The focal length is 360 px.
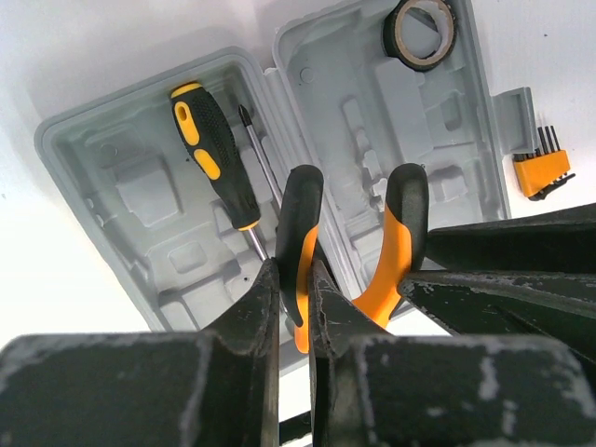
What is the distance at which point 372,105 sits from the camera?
225mm

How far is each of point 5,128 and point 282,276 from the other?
0.18 meters

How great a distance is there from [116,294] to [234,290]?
7.5cm

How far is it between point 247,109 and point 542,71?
214 mm

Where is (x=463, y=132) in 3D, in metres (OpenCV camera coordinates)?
(0.110, -0.062, 0.244)

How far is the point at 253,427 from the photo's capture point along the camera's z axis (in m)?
0.07

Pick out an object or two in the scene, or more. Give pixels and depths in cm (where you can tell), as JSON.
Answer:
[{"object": "screwdriver", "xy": [213, 153], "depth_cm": 19.3}, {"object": "dark ring", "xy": [421, 33]}]

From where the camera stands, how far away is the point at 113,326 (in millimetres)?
234

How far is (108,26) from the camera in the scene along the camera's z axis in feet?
0.62

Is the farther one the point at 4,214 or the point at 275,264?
the point at 4,214

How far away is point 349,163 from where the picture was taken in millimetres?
234

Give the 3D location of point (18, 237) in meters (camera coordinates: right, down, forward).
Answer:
(-0.163, 0.008, 0.207)

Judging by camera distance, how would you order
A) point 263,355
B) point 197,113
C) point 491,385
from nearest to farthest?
point 491,385 < point 263,355 < point 197,113

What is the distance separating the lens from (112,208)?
205 millimetres

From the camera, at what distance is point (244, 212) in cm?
21.0

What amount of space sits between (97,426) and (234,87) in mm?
194

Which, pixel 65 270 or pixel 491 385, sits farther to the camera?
pixel 65 270

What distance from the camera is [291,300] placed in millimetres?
146
